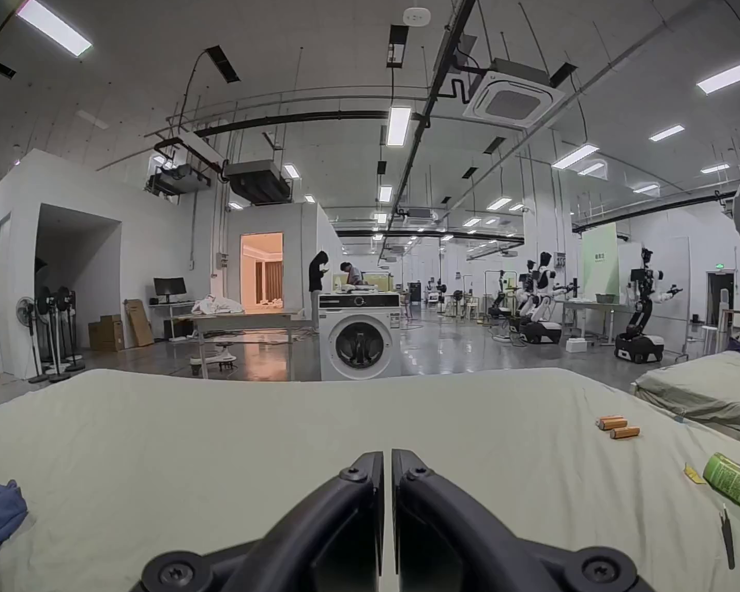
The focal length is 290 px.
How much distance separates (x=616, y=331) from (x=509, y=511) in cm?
543.1

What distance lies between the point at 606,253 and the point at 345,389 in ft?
17.753

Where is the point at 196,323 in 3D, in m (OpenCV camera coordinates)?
(-1.342, 0.185, 2.026)

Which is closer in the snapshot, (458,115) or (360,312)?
(360,312)

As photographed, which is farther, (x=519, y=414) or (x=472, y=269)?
(x=472, y=269)

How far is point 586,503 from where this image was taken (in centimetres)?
25.8

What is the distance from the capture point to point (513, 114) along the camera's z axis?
3.186 metres

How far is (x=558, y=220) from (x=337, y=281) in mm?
5905

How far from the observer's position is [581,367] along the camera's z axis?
2.802m

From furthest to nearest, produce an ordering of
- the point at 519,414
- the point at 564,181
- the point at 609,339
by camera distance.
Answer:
1. the point at 564,181
2. the point at 609,339
3. the point at 519,414

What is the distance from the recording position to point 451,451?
46.8 cm

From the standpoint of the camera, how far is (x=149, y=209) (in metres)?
4.936

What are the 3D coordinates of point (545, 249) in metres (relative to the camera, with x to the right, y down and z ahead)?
(4.231, -1.215, 6.290)

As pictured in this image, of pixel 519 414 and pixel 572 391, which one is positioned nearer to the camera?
pixel 519 414

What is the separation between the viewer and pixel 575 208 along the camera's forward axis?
8872 mm

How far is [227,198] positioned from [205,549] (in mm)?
7944

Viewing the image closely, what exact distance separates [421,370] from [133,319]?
5.143 m

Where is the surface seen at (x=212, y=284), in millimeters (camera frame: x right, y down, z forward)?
(-3692, -332, 6301)

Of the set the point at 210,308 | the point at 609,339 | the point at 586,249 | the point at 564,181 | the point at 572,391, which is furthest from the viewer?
the point at 564,181

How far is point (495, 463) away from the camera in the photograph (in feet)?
1.348

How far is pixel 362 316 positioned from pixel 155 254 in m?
5.607

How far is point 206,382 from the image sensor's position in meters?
0.892

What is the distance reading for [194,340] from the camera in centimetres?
533.0
